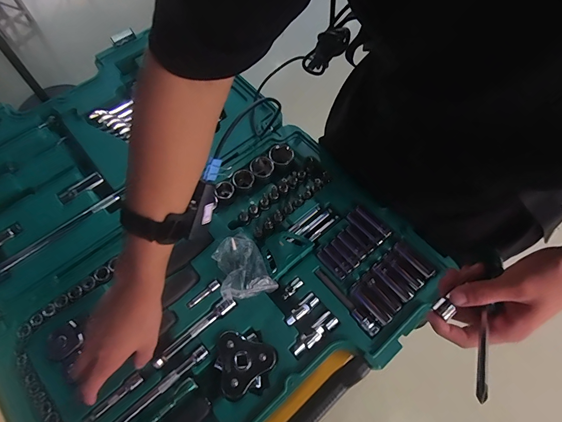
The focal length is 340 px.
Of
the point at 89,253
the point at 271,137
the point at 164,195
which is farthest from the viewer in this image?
the point at 271,137

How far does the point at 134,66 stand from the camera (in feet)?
2.258

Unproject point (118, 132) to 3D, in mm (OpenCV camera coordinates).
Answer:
(-292, -141, 608)

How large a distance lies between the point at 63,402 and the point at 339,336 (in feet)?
1.133

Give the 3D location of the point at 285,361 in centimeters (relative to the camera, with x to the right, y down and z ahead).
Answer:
(0.5, 19.0, 42.7)

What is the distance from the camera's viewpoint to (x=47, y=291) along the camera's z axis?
46.4cm

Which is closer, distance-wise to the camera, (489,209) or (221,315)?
(489,209)

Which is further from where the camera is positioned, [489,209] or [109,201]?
[109,201]

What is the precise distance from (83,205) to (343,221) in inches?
16.05

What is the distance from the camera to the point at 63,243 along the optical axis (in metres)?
0.504

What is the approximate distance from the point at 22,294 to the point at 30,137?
29.9 centimetres

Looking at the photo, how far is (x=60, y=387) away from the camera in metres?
0.413

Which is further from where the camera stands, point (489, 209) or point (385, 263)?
point (385, 263)

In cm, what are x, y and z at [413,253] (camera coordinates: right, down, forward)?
(19.3, 6.2, 49.4)

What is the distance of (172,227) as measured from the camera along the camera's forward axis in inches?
12.70

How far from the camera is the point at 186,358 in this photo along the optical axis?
0.430 metres

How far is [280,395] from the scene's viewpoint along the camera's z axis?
1.329 feet

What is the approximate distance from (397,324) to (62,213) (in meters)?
0.523

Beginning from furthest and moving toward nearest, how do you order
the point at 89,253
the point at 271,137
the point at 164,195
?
the point at 271,137 → the point at 89,253 → the point at 164,195

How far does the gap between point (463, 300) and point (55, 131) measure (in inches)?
27.60

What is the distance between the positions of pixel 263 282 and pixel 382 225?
19.9cm

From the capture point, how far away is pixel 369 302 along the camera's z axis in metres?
0.463

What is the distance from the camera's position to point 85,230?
1.681ft
